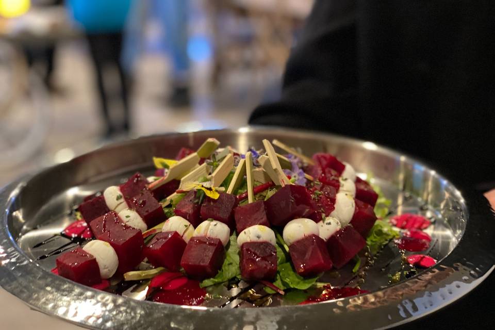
Report the longest visible dimension of the white cheese ball @ (103, 257). [metres] Roughly is fine. Digits only.
0.02
How far is the wooden skewer @ (177, 170) to the beet cube @ (119, 240)? [metres] Roughly is fine. Digits only.
0.06
